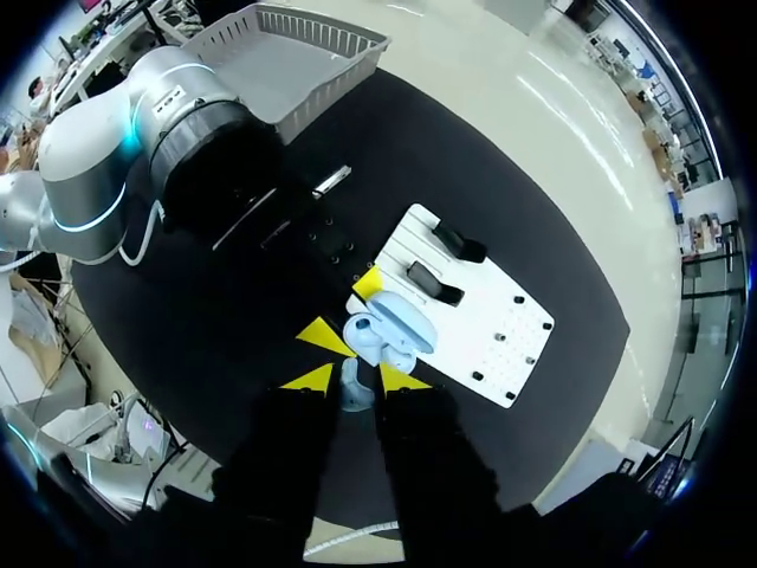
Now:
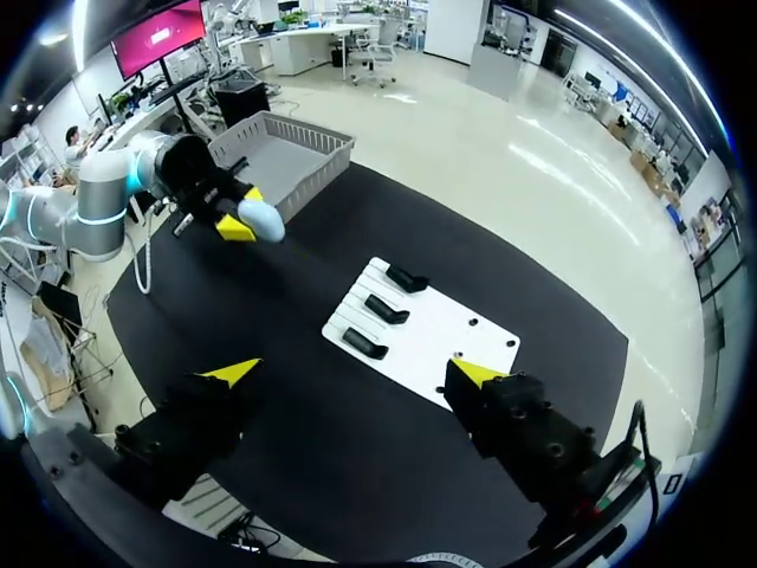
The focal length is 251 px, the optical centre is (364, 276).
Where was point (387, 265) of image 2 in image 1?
[435, 219]
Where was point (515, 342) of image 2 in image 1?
[550, 324]
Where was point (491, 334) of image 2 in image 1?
[531, 314]
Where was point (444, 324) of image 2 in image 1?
[491, 301]
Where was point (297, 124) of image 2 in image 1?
[304, 17]
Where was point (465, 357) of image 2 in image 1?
[507, 342]
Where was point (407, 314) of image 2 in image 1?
[461, 294]
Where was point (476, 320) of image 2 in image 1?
[521, 297]
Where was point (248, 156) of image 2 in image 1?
[232, 59]
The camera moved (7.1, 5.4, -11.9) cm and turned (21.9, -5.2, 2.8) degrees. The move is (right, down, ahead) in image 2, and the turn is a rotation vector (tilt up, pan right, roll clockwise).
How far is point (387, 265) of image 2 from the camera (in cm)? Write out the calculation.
Match in image 1: (435, 219)
Lens distortion: small
With the camera's turn undone = (435, 219) rotated by (-21.9, 5.2, -2.8) degrees = (459, 312)
Disparity in x = 459 - 387 = 72 px
Pixels from centre = 459 - 364 = 95 px
Depth = (focal length * move right - pixels from centre * move ahead) / disparity = (251 * 7.1 - 95 * (-11.9)) / 72 = (1782.1 - (-1130.5)) / 72 = 2912.6 / 72 = 40.5 cm
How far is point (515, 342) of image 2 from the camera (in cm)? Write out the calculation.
Match in image 1: (550, 324)
Lens distortion: too large to triangulate
Depth: about 35.3 cm
